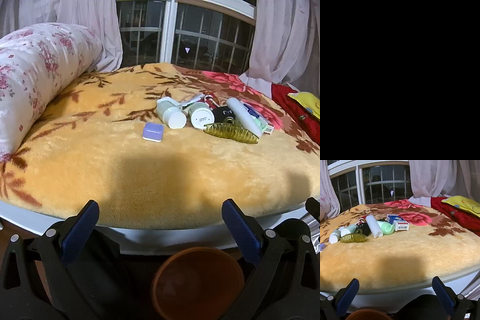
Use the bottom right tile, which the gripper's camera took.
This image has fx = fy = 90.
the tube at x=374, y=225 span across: 31 millimetres
